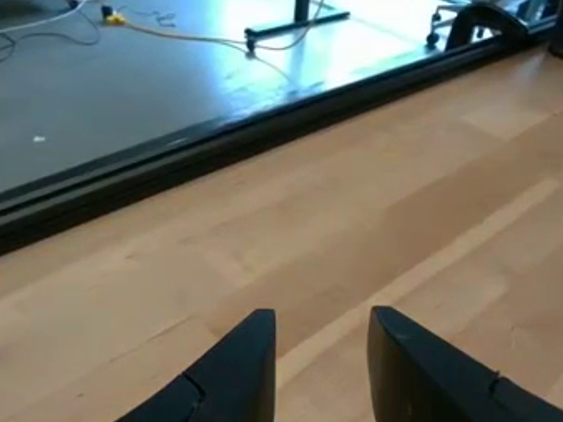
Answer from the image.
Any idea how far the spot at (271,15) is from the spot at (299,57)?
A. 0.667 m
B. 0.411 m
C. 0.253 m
A
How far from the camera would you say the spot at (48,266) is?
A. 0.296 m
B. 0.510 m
A
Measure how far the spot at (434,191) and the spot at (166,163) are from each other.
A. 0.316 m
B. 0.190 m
B
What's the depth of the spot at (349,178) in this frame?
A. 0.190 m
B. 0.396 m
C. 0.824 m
B
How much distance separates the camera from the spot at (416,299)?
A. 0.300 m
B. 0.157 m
A
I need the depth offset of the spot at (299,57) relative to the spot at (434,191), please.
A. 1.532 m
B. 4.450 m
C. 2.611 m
C
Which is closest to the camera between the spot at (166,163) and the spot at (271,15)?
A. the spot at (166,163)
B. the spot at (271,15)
A
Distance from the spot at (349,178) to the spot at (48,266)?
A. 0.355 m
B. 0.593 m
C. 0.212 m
C
